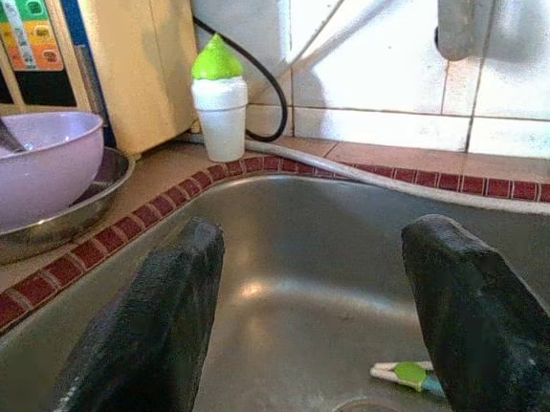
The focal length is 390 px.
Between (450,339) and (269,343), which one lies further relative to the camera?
(269,343)

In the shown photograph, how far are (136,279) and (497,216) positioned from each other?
316mm

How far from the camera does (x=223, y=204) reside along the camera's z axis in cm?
37.7

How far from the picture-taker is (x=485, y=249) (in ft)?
0.246

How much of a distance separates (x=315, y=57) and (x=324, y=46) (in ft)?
0.051

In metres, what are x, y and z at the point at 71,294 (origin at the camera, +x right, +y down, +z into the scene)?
(-0.129, 0.056, 0.246)

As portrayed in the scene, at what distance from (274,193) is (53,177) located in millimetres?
193

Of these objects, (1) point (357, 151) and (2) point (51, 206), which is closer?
(2) point (51, 206)

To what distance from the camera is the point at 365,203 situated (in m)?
0.354

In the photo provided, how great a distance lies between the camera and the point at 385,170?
1.185 ft

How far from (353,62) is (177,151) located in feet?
0.692

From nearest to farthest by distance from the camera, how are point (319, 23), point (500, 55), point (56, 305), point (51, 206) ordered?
point (56, 305) → point (51, 206) → point (500, 55) → point (319, 23)

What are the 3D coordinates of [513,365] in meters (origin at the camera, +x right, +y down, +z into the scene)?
(0.036, 0.024, 0.057)

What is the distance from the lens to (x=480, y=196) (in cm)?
32.1

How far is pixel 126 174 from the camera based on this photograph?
29.1cm

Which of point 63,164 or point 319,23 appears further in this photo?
point 319,23

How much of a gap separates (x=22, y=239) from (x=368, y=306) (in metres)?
0.305

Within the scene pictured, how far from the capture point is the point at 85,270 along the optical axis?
258 millimetres

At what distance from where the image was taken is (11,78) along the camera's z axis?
1.216 ft

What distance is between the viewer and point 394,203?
1.124 ft

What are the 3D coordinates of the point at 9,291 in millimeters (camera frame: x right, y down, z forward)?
(-155, 50, 228)

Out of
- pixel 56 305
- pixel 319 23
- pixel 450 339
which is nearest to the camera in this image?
pixel 450 339

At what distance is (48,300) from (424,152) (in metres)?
0.350
